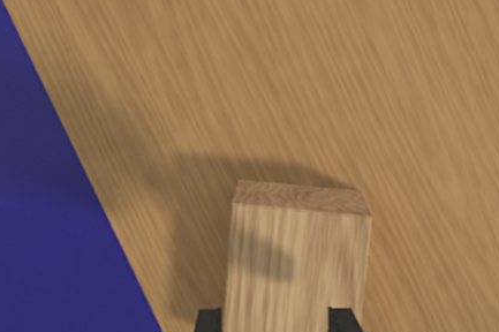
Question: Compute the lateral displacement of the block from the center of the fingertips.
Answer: right: 0.007 metres

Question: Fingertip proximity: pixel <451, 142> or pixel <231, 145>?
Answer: pixel <231, 145>

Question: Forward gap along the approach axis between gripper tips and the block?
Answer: 0.019 metres

